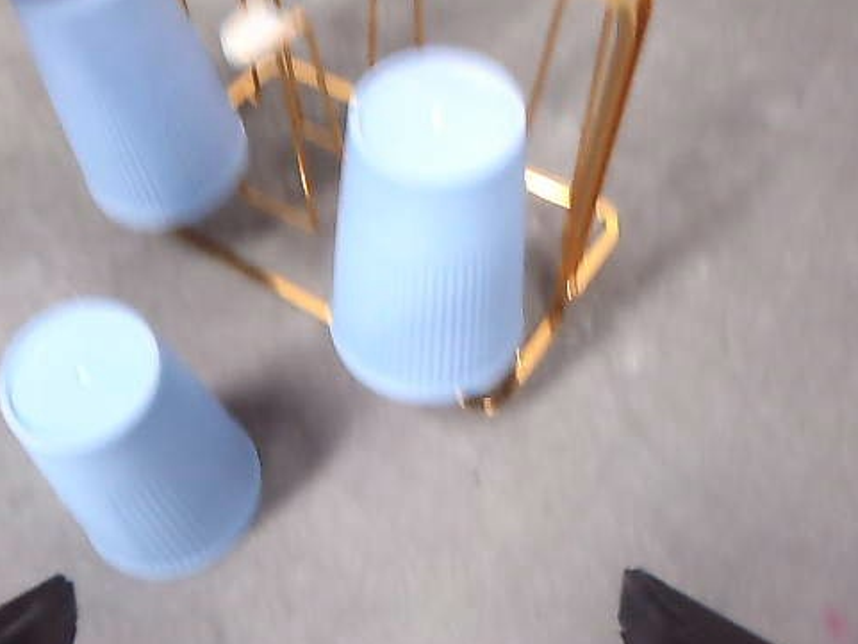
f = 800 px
[request] If the camera panned right, would the rack at (x=593, y=195)'s distance from the centre of the view grow?
[reply] no
[request] Suppose the picture is shown in a mirror. Does the table cup then appear on the left?
[reply] no
[request] If the image were rotated by four quarter turns, would the rack at (x=593, y=195) sit on the right or left?
[reply] right
[request] If the image were rotated by two quarter turns, would the table cup sit on the right or left?
[reply] right
